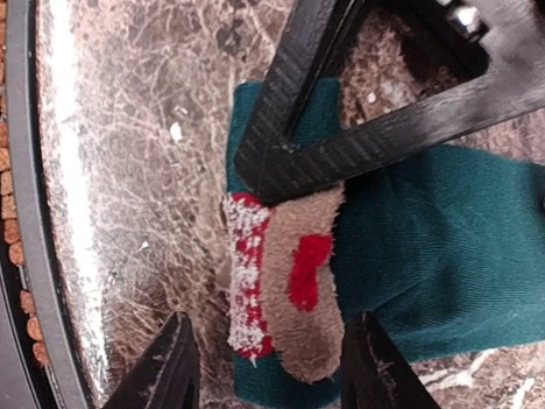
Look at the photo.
Prompt: Range to the spot at pixel (478, 111), in cm? A rough figure will do. Write numbers in words.
Response: seven centimetres

Prompt: Find the distance between the spot at pixel (47, 213) and the camera. (in cm) A rough figure will do. Write numbers in words.
Response: eleven centimetres

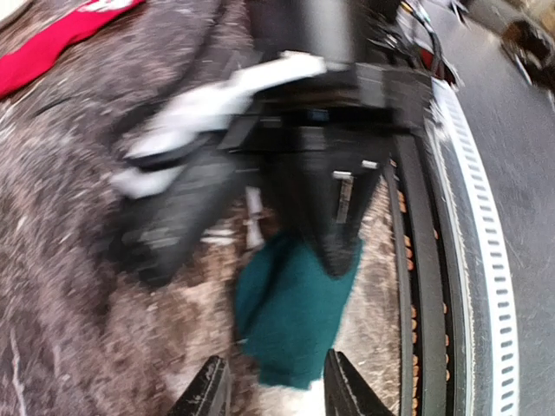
Prompt: Range to the spot at pixel (125, 244), in cm? A rough figure will do. Write numbers in words.
Response: seven centimetres

Prompt: Find the distance between the spot at pixel (247, 367) and the camera. (in cm) A rough figure will do. Write numbers in words.
Response: fifteen centimetres

